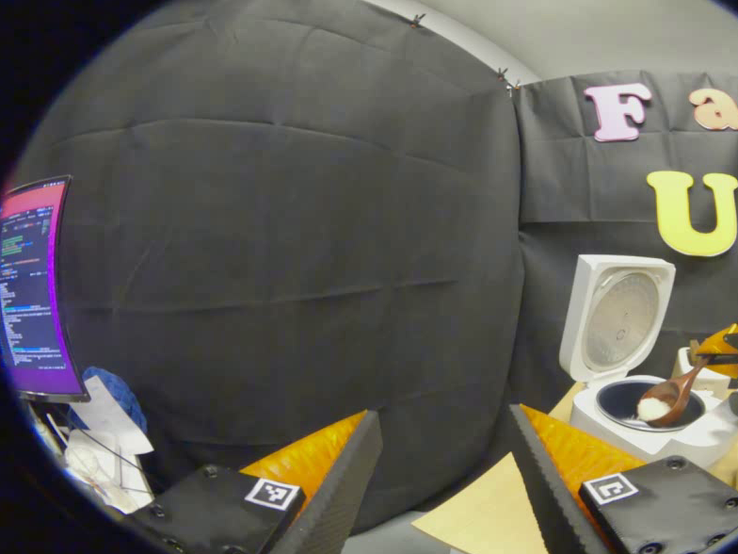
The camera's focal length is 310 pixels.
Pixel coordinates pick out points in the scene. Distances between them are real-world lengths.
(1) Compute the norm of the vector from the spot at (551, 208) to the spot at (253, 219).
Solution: 1.035 m
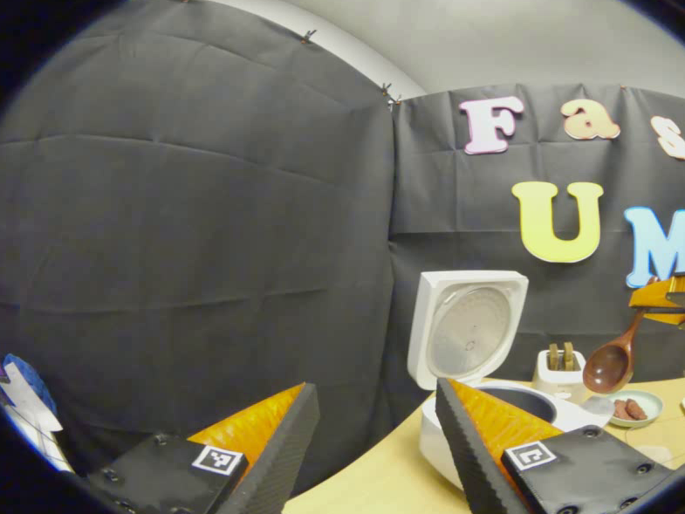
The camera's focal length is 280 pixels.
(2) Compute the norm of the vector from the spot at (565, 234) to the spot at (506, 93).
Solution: 0.791 m
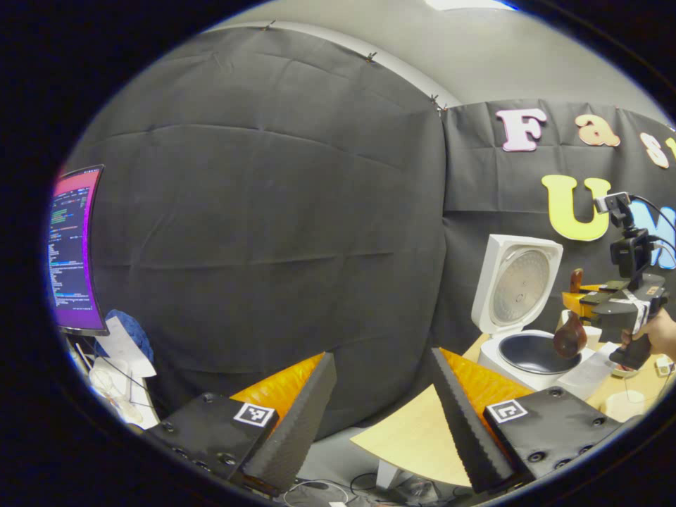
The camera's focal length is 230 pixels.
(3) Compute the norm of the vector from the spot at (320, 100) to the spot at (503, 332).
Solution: 0.997 m
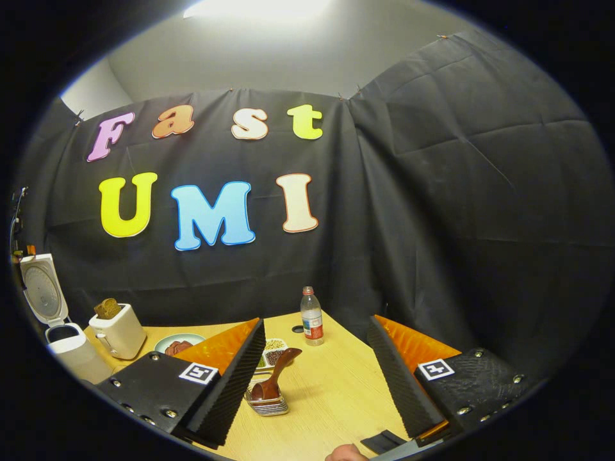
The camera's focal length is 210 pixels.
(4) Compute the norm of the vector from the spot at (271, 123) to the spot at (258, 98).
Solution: 0.240 m
